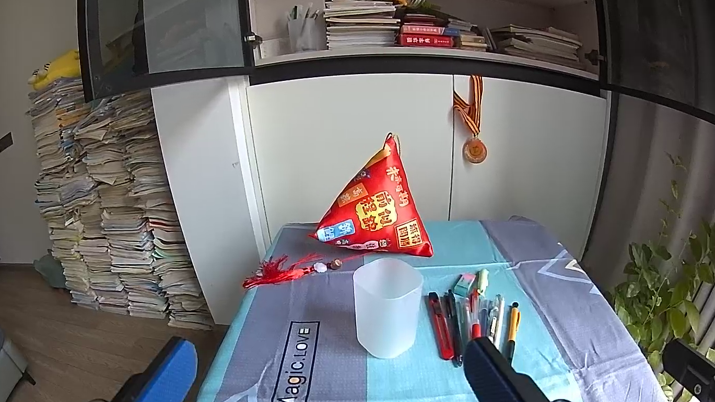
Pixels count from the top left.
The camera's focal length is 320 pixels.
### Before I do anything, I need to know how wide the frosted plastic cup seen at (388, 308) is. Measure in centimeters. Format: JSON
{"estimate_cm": 7.2}

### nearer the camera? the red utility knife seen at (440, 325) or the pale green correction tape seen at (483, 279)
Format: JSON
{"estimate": "red utility knife"}

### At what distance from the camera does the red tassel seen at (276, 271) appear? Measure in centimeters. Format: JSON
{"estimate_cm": 52.1}

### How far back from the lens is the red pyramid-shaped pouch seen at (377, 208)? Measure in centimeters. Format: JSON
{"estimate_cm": 49.3}

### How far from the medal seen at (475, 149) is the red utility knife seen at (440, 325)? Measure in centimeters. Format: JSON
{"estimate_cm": 54.6}

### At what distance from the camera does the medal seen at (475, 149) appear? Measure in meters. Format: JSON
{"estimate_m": 0.738}

